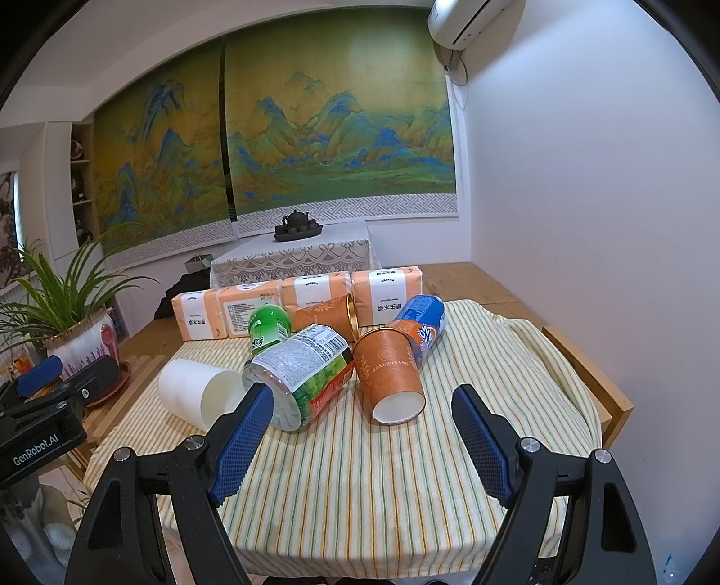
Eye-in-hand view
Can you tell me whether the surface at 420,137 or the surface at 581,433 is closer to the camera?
the surface at 581,433
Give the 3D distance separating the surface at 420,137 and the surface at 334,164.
approx. 0.59 m
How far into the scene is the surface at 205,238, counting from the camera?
approx. 1.71 m
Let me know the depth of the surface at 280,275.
approx. 1.13 m
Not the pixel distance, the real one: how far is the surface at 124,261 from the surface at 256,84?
approx. 1.79 m
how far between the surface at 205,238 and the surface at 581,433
approx. 2.12 m
